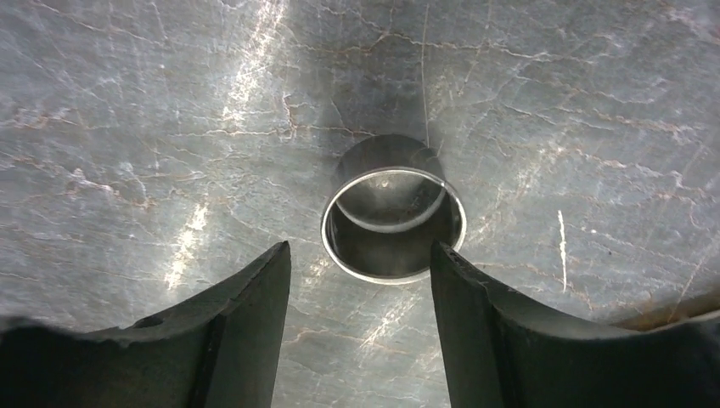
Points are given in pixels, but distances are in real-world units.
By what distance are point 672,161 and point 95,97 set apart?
26.4 centimetres

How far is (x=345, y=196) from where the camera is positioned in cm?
18.3

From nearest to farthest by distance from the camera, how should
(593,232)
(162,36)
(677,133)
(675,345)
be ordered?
(675,345)
(162,36)
(677,133)
(593,232)

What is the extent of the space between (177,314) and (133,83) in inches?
4.63

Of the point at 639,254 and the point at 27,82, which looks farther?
the point at 639,254

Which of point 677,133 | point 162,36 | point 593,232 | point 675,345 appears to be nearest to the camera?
point 675,345

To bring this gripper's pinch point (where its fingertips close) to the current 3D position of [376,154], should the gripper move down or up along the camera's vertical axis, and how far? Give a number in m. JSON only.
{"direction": "up", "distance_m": 0.041}

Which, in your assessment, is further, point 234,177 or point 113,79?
point 234,177

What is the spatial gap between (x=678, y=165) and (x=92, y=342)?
0.231 m

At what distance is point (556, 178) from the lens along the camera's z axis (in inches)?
7.11

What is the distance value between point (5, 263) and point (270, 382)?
0.207m

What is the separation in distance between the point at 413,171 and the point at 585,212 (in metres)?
0.105

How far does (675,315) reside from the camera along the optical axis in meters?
0.248

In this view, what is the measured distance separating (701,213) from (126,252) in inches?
12.52

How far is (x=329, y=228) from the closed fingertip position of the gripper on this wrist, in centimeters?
2.3

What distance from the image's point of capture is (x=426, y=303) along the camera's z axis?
0.781 ft

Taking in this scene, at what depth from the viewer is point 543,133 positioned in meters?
0.166

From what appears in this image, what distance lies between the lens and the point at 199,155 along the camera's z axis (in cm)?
17.2

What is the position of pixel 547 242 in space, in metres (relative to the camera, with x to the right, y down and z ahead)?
(0.102, 0.021, 0.207)

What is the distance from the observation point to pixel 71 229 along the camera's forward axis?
0.649ft

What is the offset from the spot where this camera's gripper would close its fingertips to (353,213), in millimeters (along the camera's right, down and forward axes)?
(-4, -14, 40)

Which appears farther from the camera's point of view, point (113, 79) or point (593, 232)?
point (593, 232)

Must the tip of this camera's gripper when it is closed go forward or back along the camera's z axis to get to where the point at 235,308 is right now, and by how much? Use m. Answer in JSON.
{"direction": "back", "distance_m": 0.066}

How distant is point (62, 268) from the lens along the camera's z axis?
21.5 centimetres

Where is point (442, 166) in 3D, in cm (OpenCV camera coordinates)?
(3.7, -1.9, 17.6)

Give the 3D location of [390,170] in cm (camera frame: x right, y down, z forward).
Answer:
(1.0, -1.5, 15.5)

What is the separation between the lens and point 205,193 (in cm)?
18.5
